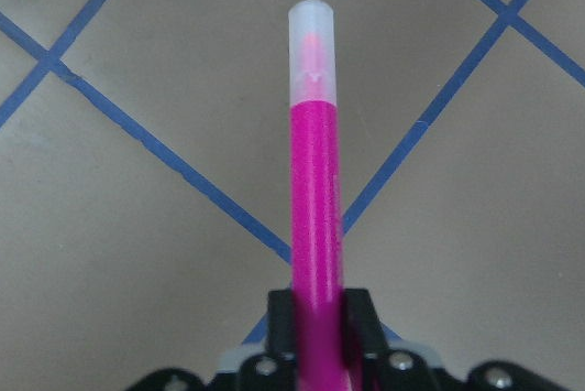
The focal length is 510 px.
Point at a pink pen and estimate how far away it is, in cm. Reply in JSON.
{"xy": [313, 85], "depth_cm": 16.2}
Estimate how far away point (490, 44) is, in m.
0.39
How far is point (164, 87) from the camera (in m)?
0.38
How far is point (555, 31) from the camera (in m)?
0.39
